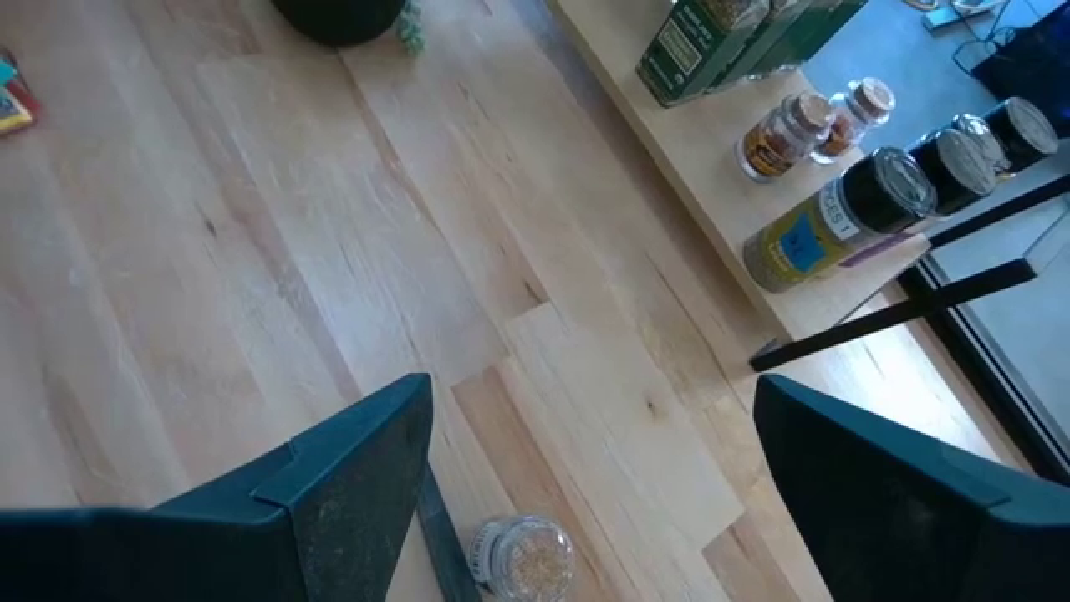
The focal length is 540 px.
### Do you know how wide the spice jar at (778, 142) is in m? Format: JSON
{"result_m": 0.037}

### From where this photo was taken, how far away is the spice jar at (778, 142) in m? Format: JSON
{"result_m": 0.372}

